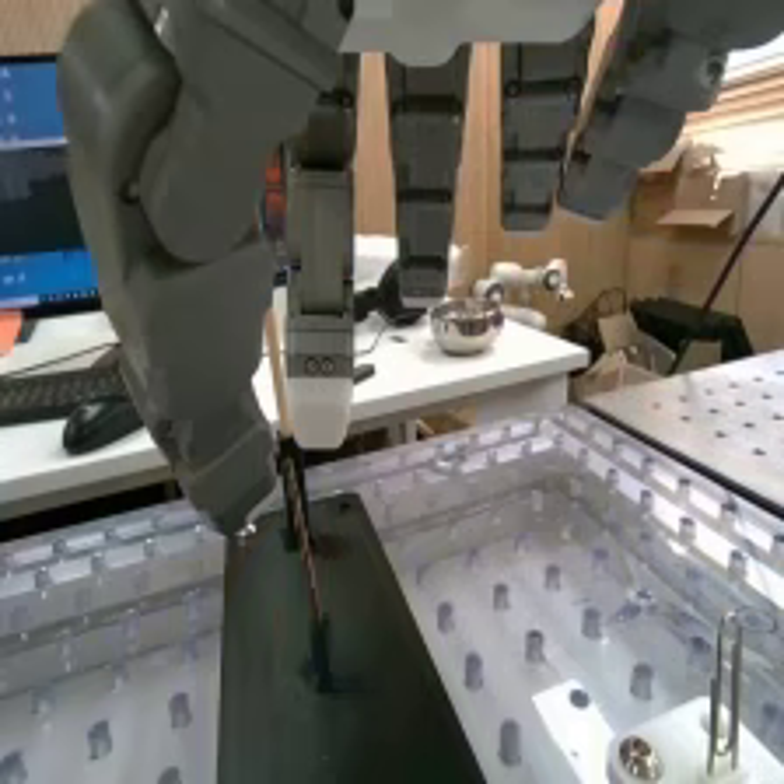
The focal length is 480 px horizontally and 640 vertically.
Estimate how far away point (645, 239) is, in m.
2.865
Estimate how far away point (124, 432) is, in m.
0.569
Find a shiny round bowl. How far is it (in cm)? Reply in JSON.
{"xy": [460, 327], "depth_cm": 72.2}
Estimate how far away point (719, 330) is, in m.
1.951
